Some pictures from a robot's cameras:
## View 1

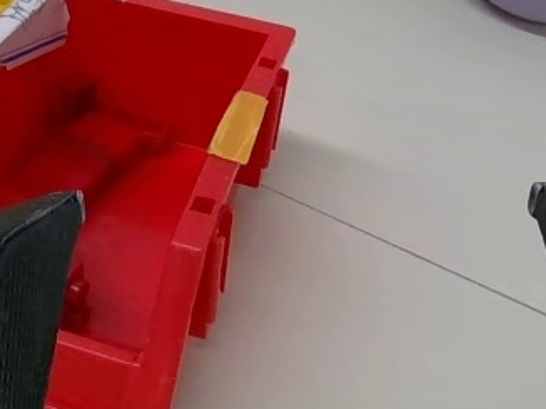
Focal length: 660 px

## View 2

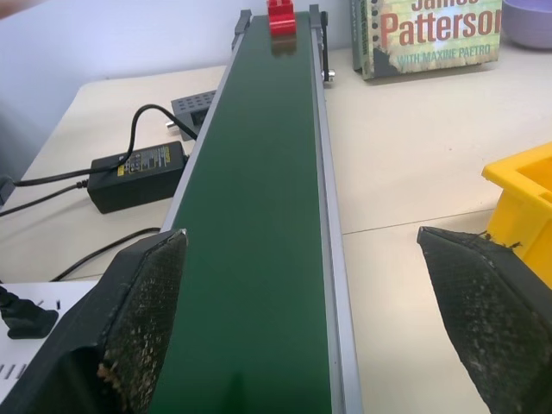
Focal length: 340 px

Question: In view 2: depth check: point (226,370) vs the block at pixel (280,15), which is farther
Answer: the block at pixel (280,15)

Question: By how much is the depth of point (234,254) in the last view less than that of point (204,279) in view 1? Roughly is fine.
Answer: 41mm

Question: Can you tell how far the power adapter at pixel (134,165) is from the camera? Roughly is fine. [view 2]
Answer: about 322mm

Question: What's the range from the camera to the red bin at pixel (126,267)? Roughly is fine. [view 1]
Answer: about 275mm

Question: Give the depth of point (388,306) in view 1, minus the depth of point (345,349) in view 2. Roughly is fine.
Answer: 158mm

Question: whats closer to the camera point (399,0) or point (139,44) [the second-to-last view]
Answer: point (139,44)

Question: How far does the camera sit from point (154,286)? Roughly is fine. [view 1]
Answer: about 272mm

